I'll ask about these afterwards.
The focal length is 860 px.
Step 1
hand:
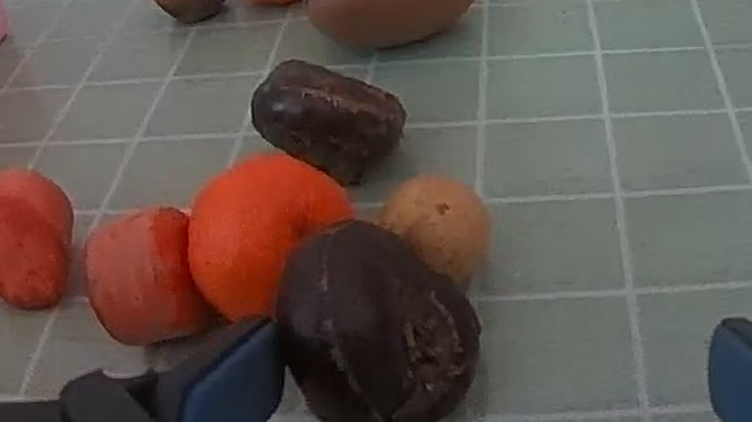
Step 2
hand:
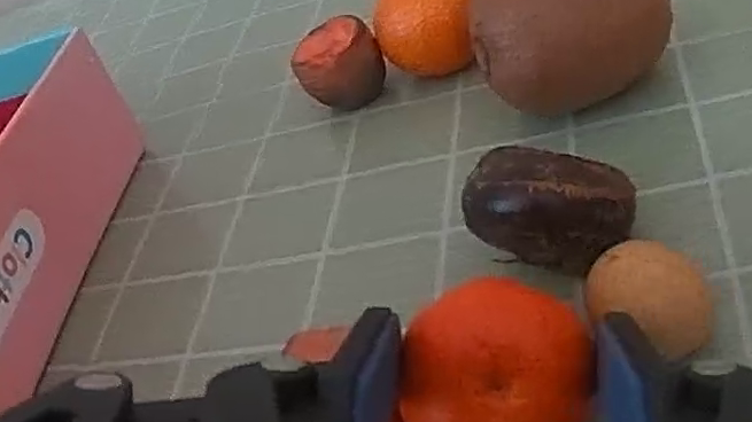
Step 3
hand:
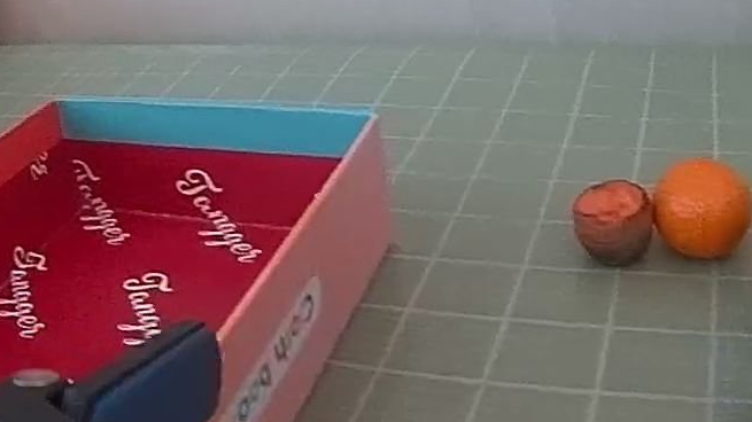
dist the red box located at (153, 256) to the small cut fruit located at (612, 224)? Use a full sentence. The small cut fruit located at (612, 224) lies at a distance from the red box located at (153, 256) of about 19.5 cm.
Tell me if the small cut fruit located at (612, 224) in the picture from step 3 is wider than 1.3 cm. Yes.
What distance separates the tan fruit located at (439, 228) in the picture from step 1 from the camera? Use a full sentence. The camera sees the tan fruit located at (439, 228) in the picture from step 1 at a depth of 18.6 cm.
